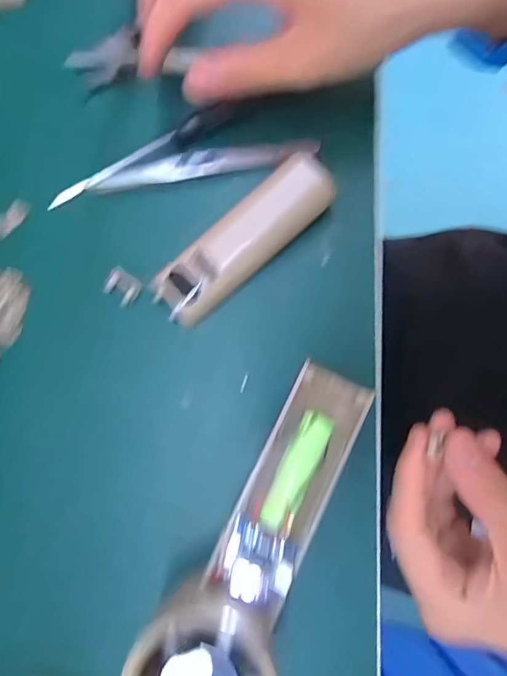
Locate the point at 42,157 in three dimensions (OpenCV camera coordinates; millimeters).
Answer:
(-154, -132, 329)

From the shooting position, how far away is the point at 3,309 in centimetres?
24.2

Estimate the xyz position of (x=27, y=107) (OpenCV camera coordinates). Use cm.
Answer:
(-15.8, -16.1, 31.3)

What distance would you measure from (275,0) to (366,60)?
51mm

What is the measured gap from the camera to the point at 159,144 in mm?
252

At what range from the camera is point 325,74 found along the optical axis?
0.734ft

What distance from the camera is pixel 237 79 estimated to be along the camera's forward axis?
0.741 feet

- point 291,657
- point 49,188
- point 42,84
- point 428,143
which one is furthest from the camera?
point 428,143

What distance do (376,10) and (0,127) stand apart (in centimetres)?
25.7

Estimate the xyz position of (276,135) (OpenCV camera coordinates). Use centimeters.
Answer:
(1.3, -11.8, 26.0)

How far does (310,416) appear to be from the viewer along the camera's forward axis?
0.197 m

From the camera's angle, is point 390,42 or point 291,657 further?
point 291,657

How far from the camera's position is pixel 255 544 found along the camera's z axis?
189 mm

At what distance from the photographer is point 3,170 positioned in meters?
0.323

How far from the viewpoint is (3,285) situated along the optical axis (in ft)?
0.795

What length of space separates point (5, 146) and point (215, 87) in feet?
0.594

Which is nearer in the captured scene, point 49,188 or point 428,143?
point 49,188

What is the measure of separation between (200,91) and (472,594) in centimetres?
26.7

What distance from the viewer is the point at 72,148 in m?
0.331

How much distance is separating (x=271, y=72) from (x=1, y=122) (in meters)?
0.206

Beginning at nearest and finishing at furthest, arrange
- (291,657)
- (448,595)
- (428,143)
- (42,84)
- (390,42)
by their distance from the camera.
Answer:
(448,595) < (390,42) < (291,657) < (42,84) < (428,143)

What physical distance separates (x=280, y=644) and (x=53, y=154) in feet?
1.167

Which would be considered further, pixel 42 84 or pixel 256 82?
pixel 42 84
